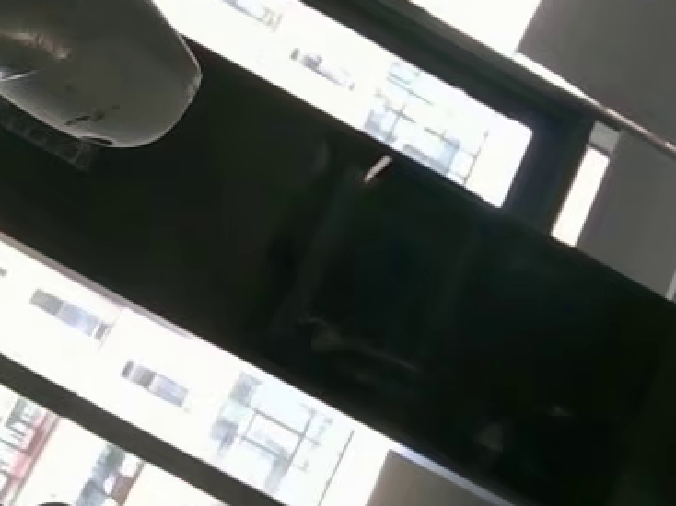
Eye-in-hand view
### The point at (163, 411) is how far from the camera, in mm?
2605 mm

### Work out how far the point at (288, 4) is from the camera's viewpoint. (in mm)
3211 mm

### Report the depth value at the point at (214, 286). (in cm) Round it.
40 cm

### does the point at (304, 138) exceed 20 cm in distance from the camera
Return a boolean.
true

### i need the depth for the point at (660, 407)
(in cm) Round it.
46 cm

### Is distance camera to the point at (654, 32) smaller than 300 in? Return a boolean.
true

